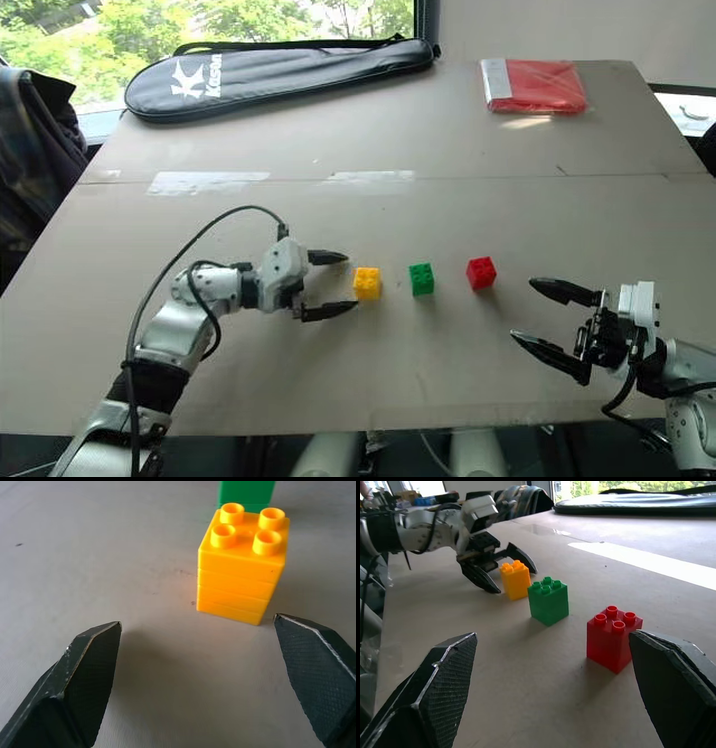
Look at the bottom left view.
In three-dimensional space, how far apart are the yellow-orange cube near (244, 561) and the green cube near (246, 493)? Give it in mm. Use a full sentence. A straight line from the yellow-orange cube near (244, 561) to the green cube near (246, 493) would be 82mm long.
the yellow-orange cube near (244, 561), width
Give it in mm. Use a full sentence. The yellow-orange cube near (244, 561) is approximately 32mm in width.
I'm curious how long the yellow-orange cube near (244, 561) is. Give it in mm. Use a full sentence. Measured end to end, the yellow-orange cube near (244, 561) is approximately 48mm.
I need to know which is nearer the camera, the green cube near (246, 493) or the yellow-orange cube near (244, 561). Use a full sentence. Measured from the camera, the closer of the green cube near (246, 493) and the yellow-orange cube near (244, 561) is the yellow-orange cube.
